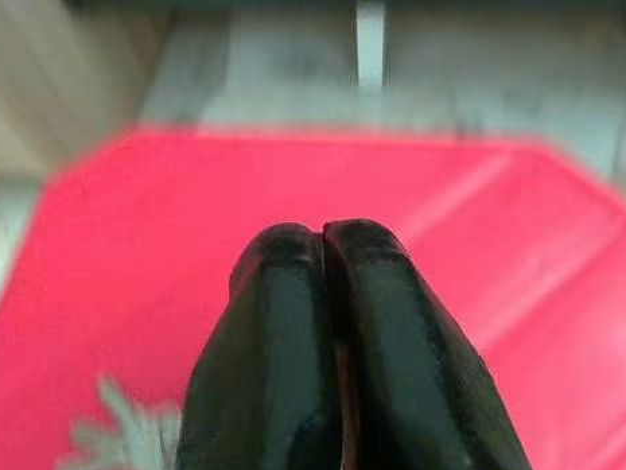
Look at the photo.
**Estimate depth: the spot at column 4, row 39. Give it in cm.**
56.8 centimetres

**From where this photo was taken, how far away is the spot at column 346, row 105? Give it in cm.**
84.1 centimetres

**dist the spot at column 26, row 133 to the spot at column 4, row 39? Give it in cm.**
10.4 centimetres

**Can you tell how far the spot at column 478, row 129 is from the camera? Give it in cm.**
80.6 centimetres

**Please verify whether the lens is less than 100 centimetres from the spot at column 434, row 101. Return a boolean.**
True

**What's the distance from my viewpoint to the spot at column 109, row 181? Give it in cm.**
24.5 centimetres

